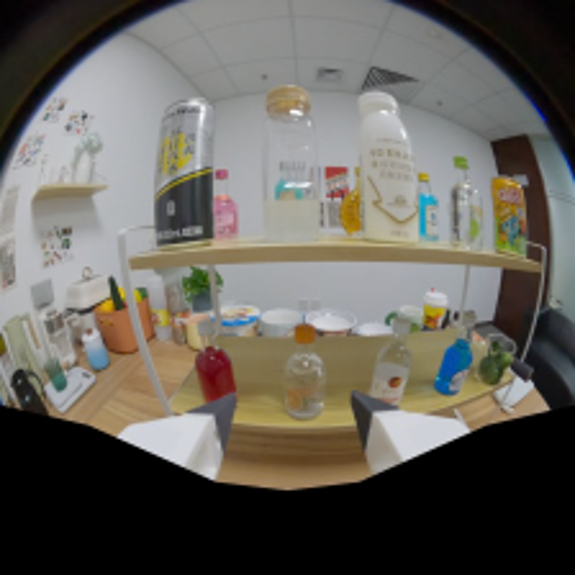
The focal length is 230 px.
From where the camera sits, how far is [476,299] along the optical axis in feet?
6.412

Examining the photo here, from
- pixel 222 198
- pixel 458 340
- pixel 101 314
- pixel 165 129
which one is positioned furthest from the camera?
pixel 101 314

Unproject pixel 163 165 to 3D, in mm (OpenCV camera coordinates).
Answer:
(-103, -102, 142)

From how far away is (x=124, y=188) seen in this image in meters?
0.863

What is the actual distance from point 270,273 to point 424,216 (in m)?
1.830

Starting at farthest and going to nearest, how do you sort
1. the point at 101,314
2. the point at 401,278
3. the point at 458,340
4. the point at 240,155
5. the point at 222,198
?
the point at 401,278, the point at 240,155, the point at 101,314, the point at 222,198, the point at 458,340

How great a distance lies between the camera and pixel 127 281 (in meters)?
0.156

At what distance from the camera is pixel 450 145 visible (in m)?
1.532

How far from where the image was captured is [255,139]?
1722mm

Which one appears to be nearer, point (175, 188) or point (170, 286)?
point (175, 188)

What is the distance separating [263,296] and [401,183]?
1.993 m

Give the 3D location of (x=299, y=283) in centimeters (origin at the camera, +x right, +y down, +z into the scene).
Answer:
(10.5, -5.0, 205.3)

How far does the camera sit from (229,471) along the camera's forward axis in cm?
25.4

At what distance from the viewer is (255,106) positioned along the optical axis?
161.6 centimetres

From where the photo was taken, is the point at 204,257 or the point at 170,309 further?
the point at 170,309

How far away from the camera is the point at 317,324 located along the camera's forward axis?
0.608m

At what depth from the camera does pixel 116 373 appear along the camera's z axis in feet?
1.512

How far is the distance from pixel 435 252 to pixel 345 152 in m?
2.025

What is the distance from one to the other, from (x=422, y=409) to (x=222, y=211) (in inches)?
13.20

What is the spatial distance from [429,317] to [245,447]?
63.4 cm

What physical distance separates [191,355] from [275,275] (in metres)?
1.492

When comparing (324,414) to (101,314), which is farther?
(101,314)

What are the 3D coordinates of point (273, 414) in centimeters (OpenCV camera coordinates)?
(-1.5, 13.0, 20.7)
